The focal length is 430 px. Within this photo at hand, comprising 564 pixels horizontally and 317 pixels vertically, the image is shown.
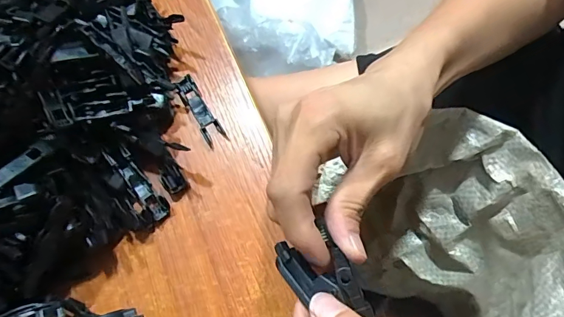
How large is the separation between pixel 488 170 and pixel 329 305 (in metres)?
0.220

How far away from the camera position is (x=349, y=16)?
0.899 metres

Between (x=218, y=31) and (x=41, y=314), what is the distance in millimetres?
217

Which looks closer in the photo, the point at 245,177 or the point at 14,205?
the point at 14,205

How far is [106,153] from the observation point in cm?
27.0

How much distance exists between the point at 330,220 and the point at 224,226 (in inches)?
3.57

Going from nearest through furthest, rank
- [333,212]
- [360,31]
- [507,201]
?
[333,212], [507,201], [360,31]

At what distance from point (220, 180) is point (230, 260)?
5.2cm

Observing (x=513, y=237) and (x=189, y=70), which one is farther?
(x=513, y=237)

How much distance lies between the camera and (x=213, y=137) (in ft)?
0.940

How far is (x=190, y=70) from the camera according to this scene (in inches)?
12.24

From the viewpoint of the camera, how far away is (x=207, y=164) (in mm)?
283

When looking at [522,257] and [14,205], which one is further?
[522,257]

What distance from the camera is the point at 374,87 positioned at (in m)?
0.205

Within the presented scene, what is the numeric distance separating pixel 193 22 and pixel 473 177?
0.256 m

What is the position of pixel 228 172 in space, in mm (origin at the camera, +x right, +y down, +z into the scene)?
(-35, 9, 278)

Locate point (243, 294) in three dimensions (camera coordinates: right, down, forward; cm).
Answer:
(-2.2, 7.9, 24.8)

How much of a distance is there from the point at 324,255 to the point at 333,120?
0.060 m

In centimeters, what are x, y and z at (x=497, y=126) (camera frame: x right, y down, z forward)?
(16.6, -2.5, 33.0)

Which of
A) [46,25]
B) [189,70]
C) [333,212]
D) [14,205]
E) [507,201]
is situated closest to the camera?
[333,212]

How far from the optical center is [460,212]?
1.204ft

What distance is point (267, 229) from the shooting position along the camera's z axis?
26.2 centimetres

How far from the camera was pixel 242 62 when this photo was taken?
39.74 inches
